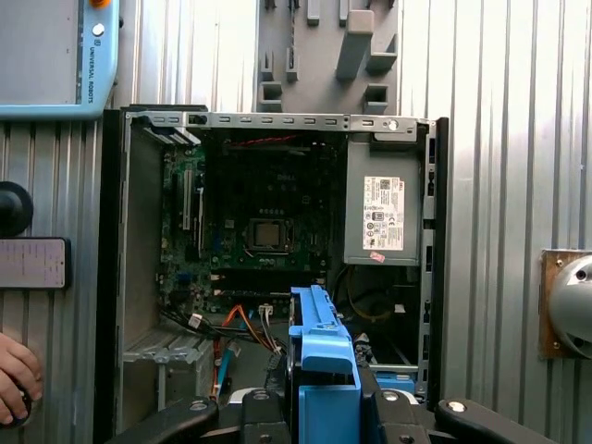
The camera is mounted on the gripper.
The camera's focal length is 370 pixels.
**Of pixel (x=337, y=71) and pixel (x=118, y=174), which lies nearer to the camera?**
Pixel (x=118, y=174)

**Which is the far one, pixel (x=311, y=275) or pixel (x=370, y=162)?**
Pixel (x=311, y=275)

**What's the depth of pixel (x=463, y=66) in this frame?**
Around 544 mm

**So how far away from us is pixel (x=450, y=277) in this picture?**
Around 539 mm

